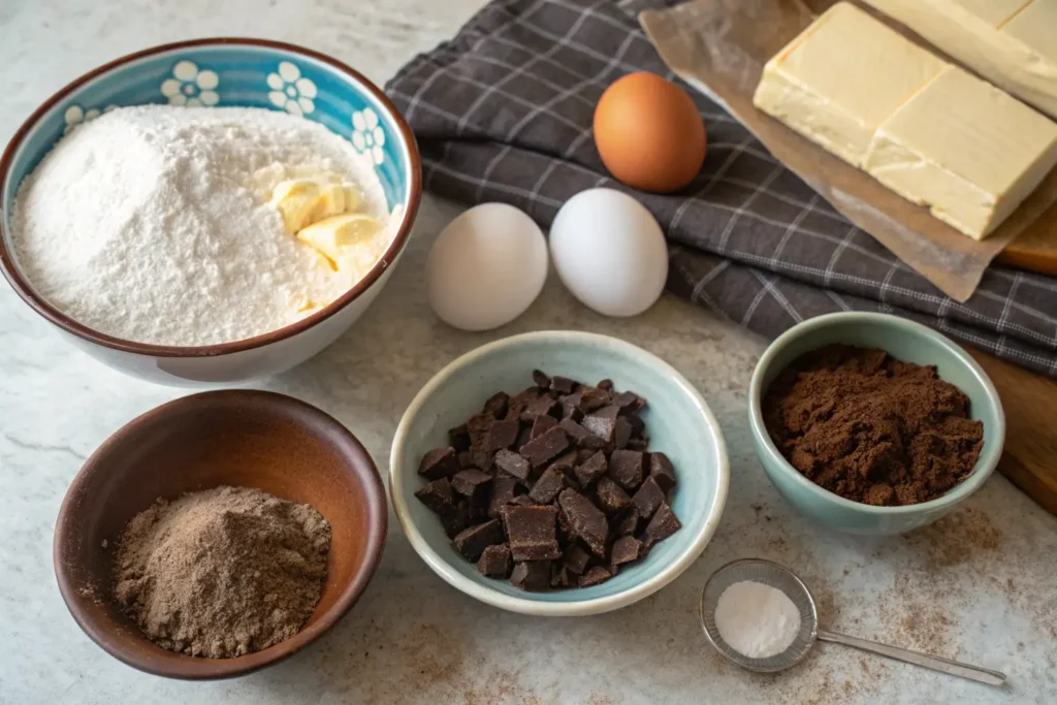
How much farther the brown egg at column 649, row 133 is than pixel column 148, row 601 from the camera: 11.3 cm.
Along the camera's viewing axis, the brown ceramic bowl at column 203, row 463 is 59.5 cm out.
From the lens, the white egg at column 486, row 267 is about 64.0 cm away.
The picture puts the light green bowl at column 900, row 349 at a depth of 62.4 cm.
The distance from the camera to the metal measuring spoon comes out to 57.4 cm.
